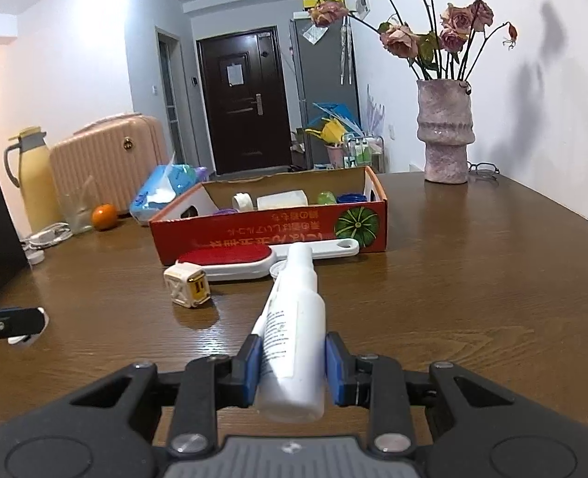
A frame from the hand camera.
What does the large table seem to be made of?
The table seems to be made of brown wood.
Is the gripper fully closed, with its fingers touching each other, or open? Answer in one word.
Open
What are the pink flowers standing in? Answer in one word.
Vase
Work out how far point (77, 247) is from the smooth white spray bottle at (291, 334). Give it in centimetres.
approx 69.8 centimeters
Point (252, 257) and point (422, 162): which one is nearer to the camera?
It's point (252, 257).
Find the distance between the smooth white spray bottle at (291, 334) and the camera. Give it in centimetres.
I'd say 13.2 centimeters.
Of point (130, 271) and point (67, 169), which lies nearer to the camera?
Pretty sure it's point (130, 271).
